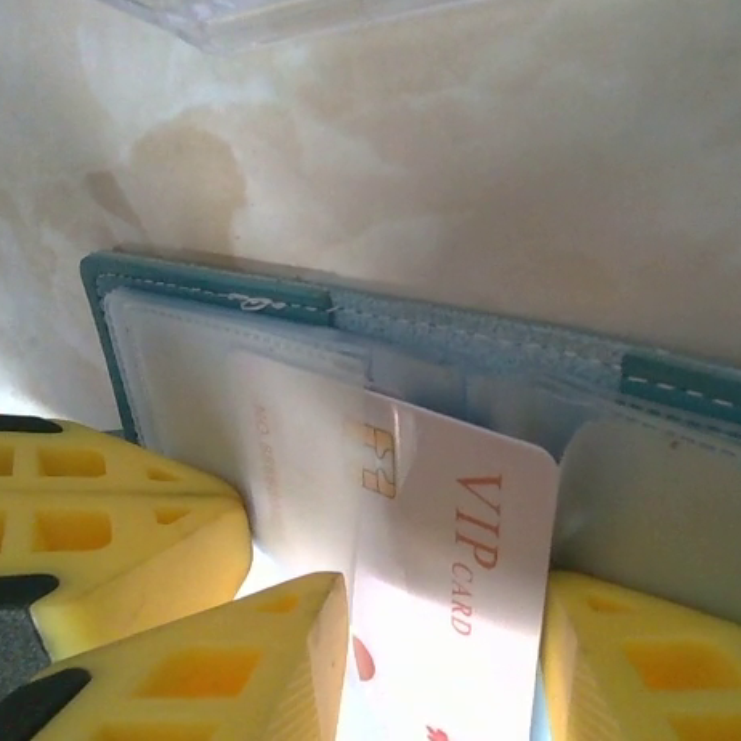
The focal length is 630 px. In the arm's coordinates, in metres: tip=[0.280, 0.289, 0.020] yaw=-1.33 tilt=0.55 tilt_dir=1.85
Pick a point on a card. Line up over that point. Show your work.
Card: pixel (462, 517)
Where the gripper would land: (444, 600)
Error right in the image ≈ 0.002 m
Error up in the image ≈ 0.016 m
Image right, in the arm's axes = (cos(yaw), sin(yaw)) = (cos(-1.33), sin(-1.33)) = (0.238, -0.971)
Image up, in the arm's axes = (-sin(yaw), cos(yaw)) = (0.971, 0.238)
Move = error right · image right + error up · image up = 0.002 · (0.238, -0.971) + 0.016 · (0.971, 0.238) = (0.016, 0.002) m
Target = tip + move = (0.280, 0.289) + (0.016, 0.002) = (0.296, 0.291) m
Distance to move = √(0.016² + 0.002²) = 0.016 m
Lined up before moving (within 0.02 m)? 0.016 < 0.02, so yes
